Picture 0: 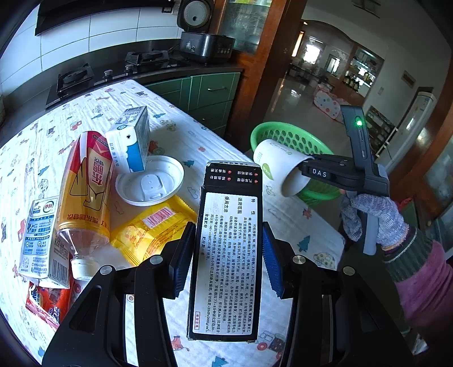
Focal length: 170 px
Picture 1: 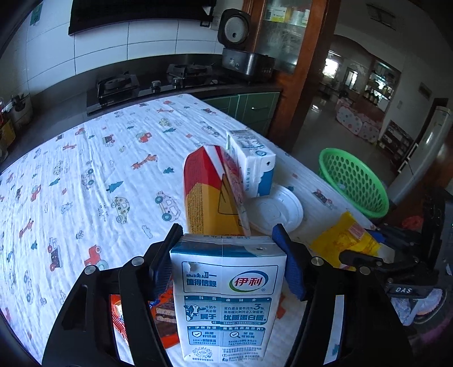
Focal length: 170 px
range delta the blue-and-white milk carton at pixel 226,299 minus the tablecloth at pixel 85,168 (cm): -17.1
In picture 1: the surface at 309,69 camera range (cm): 83.4
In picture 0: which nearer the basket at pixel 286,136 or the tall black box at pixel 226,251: tall black box
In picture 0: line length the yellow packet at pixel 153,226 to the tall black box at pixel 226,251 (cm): 9.5
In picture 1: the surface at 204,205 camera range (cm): 16.8
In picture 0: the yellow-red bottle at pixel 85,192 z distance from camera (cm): 13.2
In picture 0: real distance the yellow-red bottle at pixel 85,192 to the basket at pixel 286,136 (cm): 50.8
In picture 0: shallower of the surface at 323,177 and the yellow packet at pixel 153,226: yellow packet at pixel 153,226
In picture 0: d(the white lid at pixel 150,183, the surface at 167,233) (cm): 9.1
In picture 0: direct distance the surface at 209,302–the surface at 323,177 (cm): 17.7
